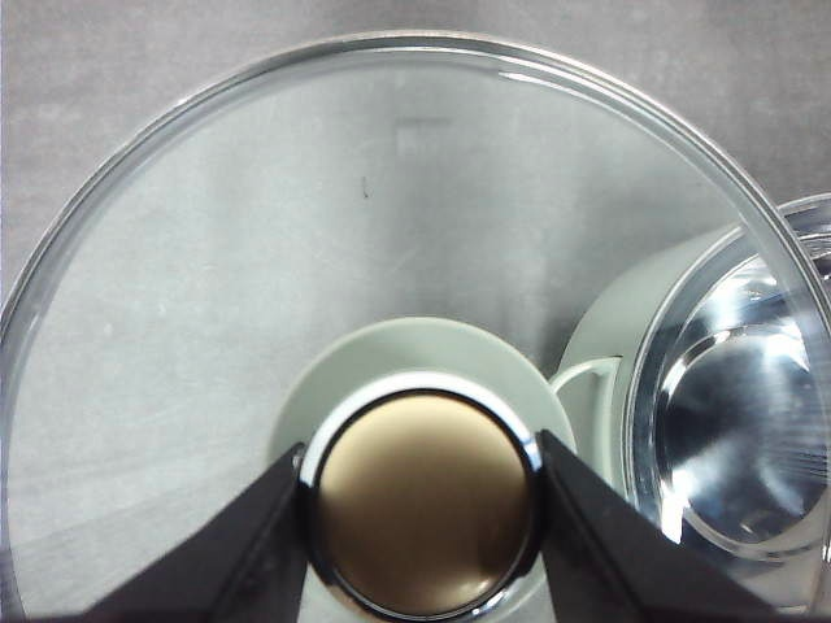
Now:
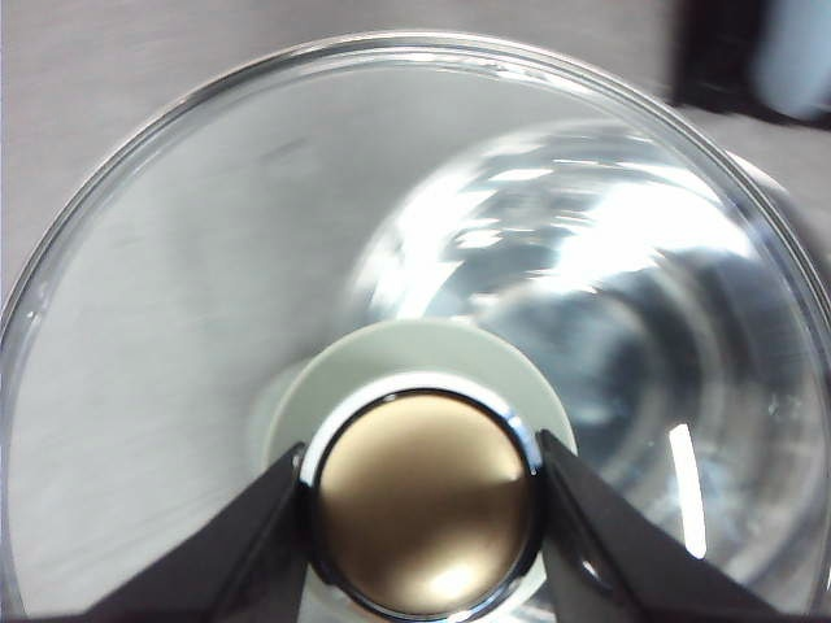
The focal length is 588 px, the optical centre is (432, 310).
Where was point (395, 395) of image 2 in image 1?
moved
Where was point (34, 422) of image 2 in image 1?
[254, 340]
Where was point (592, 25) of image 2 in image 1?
out of view
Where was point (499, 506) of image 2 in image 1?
moved
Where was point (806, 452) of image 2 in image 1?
out of view
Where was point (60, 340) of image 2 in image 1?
[295, 271]
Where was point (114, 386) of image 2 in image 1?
[334, 327]
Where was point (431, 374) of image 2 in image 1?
moved
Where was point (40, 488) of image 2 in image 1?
[245, 403]
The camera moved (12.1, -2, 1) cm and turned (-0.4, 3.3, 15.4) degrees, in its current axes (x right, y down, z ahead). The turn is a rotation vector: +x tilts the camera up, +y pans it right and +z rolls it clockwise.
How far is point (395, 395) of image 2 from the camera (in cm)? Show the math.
Same point in image 1: it moved, so can't triangulate
Depth by eye ~ 10.6 cm
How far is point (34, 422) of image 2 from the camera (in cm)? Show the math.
Same point in image 1: (254, 340)
Lens distortion: small
Without the rotation = (254, 340) rotated by (0.4, -3.3, -15.4) degrees = (231, 388)
Shift in x = 231 - 34 = 197 px
Pixels from centre = 231 - 432 = -201 px
Depth = (focal length * move right - pixels from centre * move ahead) / shift = (588 * 12.1 - (-201) * 1) / 197 = (7114.8 - (-201)) / 197 = 7315.8 / 197 = 37.1 cm
